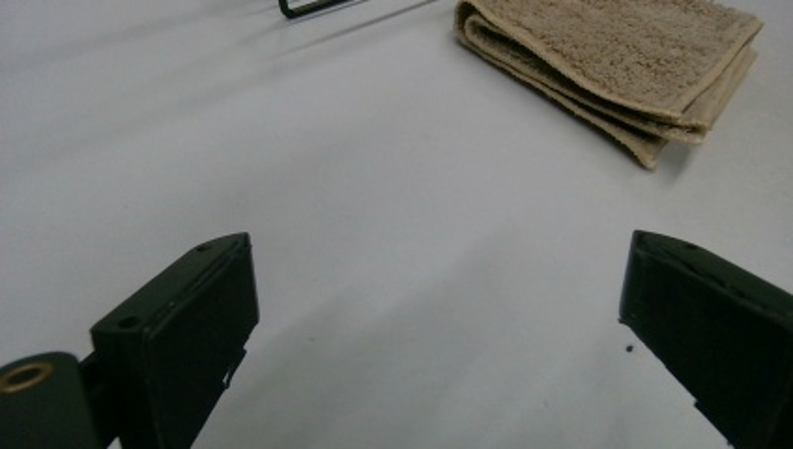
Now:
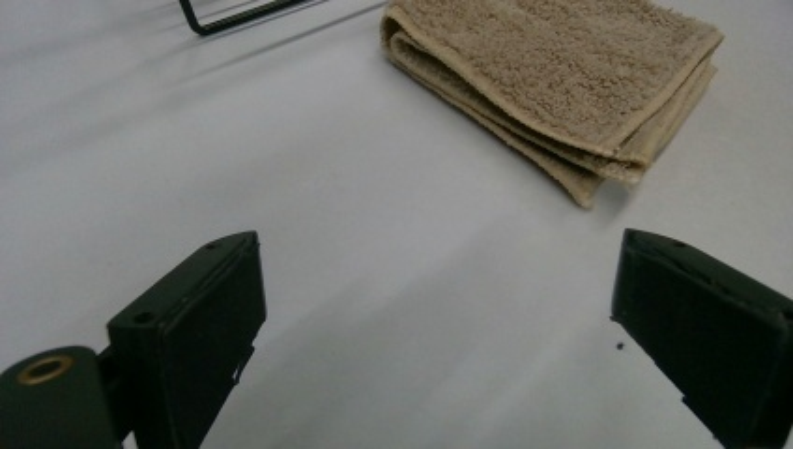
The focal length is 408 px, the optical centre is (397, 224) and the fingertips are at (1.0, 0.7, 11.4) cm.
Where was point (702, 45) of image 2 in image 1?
[744, 31]
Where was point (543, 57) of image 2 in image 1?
[603, 38]
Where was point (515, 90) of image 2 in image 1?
[584, 65]
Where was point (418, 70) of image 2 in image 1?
[489, 49]
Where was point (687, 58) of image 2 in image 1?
[731, 42]
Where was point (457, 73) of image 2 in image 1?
[530, 50]
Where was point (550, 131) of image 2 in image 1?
[619, 99]
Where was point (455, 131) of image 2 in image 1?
[526, 104]
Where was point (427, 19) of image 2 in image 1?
[498, 4]
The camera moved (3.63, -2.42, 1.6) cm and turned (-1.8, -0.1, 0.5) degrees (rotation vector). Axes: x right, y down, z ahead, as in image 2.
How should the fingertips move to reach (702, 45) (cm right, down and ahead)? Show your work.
In image 1: (744, 31)
Lens distortion: small
Without the rotation = (744, 31) rotated by (1.8, 0.1, -0.5) degrees = (749, 12)
Parallax in x = 749 − 702 = 47 px
Pixels from centre = 749 − 397 = 352 px
Depth = (focal length × move right − pixels from centre × move ahead) ÷ parallax = (408 × 3.63 − 352 × 1.6) ÷ 47 = (1481.04 − 563.2) ÷ 47 = 917.84 ÷ 47 = 19.5 cm
Right of the camera ≈ 14.8 cm
Down from the camera ≈ -8.7 cm
From the fingertips = (right, down, depth) − fingertips = (14.8, -8.7, 19.5) − (1.0, 0.7, 11.4) = (13.8, -9.4, 8.1) cm
Is that point where the fingertips would close? no
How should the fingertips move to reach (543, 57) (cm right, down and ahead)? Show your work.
In image 1: (603, 38)
Lens distortion: small
Without the rotation = (603, 38) rotated by (1.8, 0.1, -0.5) degrees = (605, 20)
Parallax in x = 605 − 543 = 62 px
Pixels from centre = 605 − 397 = 208 px
Depth = (focal length × move right − pixels from centre × move ahead) ÷ parallax = (408 × 3.63 − 208 × 1.6) ÷ 62 = (1481.04 − 332.8) ÷ 62 = 1148.24 ÷ 62 = 18.5 cm
Right of the camera ≈ 6.7 cm
Down from the camera ≈ -7.7 cm
From the fingertips = (right, down, depth) − fingertips = (6.7, -7.7, 18.5) − (1.0, 0.7, 11.4) = (5.7, -8.4, 7.1) cm
Is that point where the fingertips would close? no
